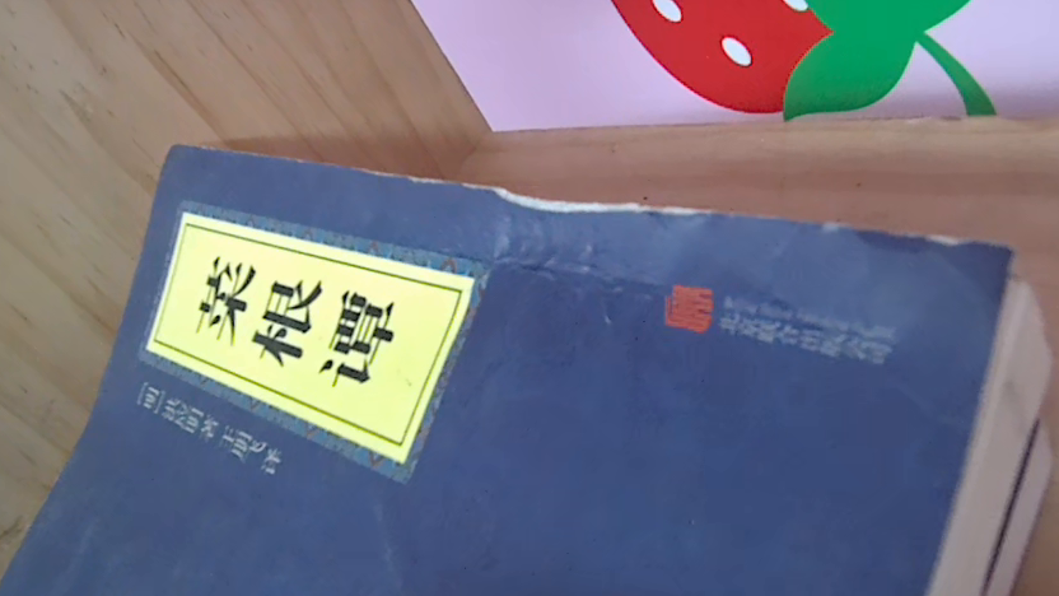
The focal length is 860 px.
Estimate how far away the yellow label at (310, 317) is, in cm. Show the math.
Physical size ≈ 3.1 cm
Edges: (285, 412), (330, 245)
Apparent size = sqrt((330 - 285)^2 + (412 - 245)^2) = 173 px
Distance = focal length * physical size / apparent size = 860 * 3.1 / 173 = 15.4 cm
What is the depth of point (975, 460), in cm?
9.3
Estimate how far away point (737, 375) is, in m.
0.11
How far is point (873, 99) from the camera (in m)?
0.37
